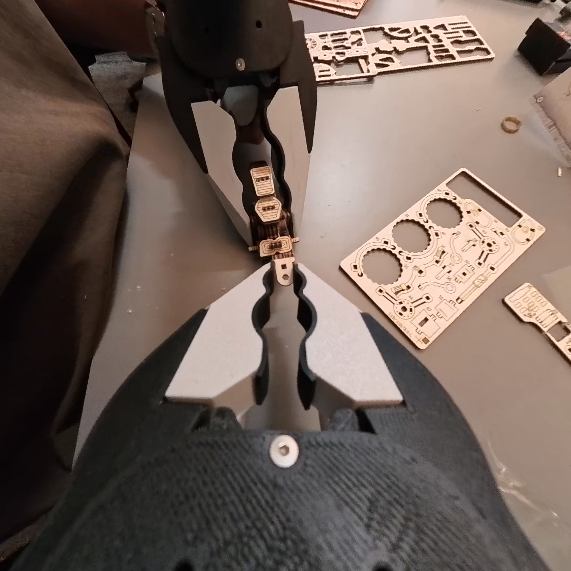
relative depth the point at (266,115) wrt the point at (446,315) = -2.5 centimeters
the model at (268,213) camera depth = 17.2 centimeters
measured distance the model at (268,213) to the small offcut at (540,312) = 22.2 centimeters
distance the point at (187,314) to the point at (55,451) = 12.8 centimeters
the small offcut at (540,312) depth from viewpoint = 18.6 centimeters
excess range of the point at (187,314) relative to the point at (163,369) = 11.9 centimeters
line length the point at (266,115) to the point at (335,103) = 15.9 centimeters
